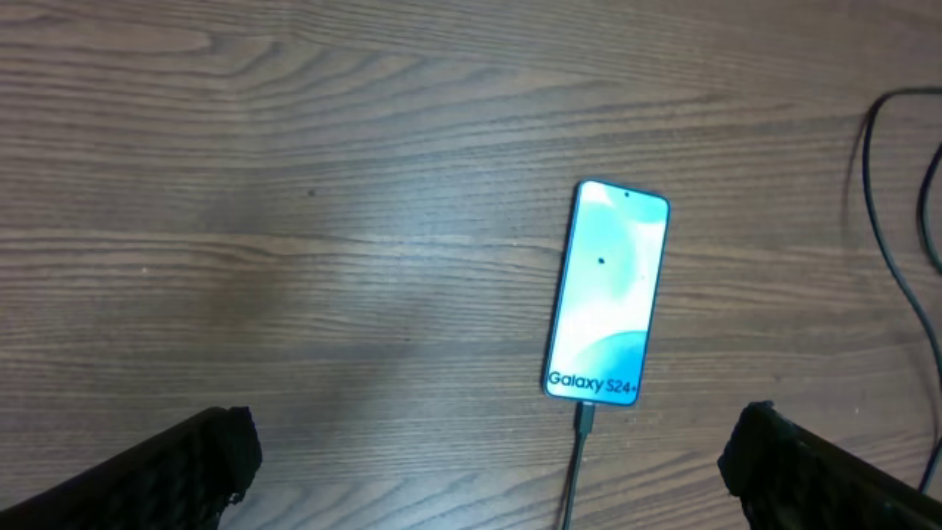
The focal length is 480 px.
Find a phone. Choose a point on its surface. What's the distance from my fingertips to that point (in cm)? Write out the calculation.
Where the fingertips would meet: at (467, 435), depth: about 9.5 cm
Phone: at (620, 214), depth: about 34.6 cm
Forward = object depth - fingertip depth = 34.6 - 9.5 = 25.1 cm
Right of the fingertips: about 10.8 cm
Down from the fingertips: about -7.2 cm
Straight-line distance = sqrt(forward^2 + right^2 + down^2) = sqrt(25.1^2 + 10.8^2 + (-7.2)^2) = 28.3 cm
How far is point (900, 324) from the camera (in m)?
0.425
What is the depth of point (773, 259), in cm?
39.0
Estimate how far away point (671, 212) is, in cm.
36.7
